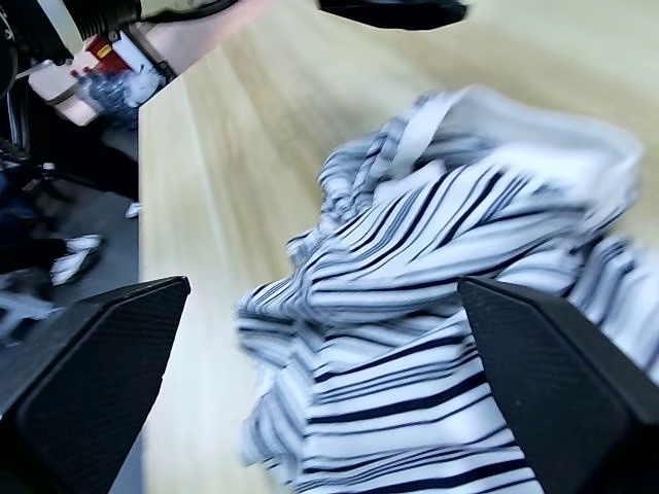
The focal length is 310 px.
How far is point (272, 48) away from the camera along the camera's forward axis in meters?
0.438

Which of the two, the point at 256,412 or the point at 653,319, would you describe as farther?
the point at 256,412

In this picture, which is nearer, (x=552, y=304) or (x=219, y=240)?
(x=552, y=304)

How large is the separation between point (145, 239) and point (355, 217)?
281mm

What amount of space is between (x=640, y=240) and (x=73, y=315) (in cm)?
20.5

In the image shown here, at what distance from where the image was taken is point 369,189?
0.623 feet

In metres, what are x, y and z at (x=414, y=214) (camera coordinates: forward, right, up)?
(0.158, 0.044, 0.025)

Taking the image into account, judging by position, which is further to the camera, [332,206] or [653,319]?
[332,206]

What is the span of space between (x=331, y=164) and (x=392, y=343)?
0.434 ft

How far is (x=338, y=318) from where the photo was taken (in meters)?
0.155

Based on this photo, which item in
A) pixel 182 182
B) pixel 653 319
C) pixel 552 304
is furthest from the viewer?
pixel 182 182

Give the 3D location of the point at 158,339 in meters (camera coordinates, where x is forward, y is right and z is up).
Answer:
(0.083, -0.045, -0.020)

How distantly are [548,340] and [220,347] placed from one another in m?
0.208

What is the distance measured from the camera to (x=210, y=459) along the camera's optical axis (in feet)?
0.618

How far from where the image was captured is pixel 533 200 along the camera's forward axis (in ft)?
0.438

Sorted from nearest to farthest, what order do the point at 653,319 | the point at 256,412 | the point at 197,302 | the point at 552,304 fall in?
the point at 552,304
the point at 653,319
the point at 256,412
the point at 197,302

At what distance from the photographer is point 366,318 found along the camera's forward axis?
15.0cm

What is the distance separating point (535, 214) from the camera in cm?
13.4

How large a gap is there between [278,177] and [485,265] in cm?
21.4

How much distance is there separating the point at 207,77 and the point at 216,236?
1.147 ft

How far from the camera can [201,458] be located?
19.2 cm

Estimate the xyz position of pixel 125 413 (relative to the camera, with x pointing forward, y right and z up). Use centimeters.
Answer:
(6.8, -4.4, -3.2)

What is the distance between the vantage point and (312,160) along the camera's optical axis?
28.4cm
